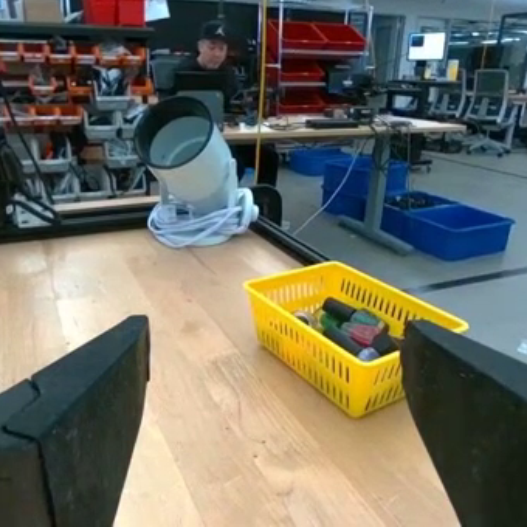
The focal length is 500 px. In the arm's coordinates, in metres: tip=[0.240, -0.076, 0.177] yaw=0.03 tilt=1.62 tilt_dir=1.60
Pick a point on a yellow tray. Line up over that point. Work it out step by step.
Yellow tray: at (360, 385)
Where the gripper would land: below the picture
Gap right in the picture ≈ 0.084 m
Gap up in the picture ≈ 0.201 m
Picture right, in the arm's axes = (cos(yaw), sin(yaw)) = (cos(0.03), sin(0.03)) = (1.000, 0.030)
Picture up, in the arm's axes = (-sin(yaw), cos(yaw)) = (-0.030, 1.000)
Move = gap right × picture right + gap up × picture up = 0.084 × (1.000, 0.030) + 0.201 × (-0.030, 1.000) = (0.078, 0.204) m
New position = tip + move = (0.240, -0.076) + (0.078, 0.204) = (0.318, 0.128) m
Length of the move = √(0.078² + 0.204²) = 0.218 m
Lined up before the move (within 0.02 m)? 0.218 ≥ 0.02, so no
